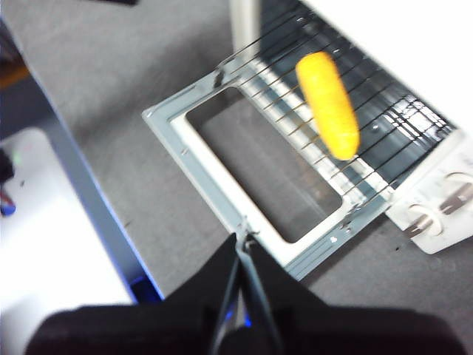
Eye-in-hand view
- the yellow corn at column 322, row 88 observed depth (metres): 0.36
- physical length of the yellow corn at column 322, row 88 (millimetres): 127
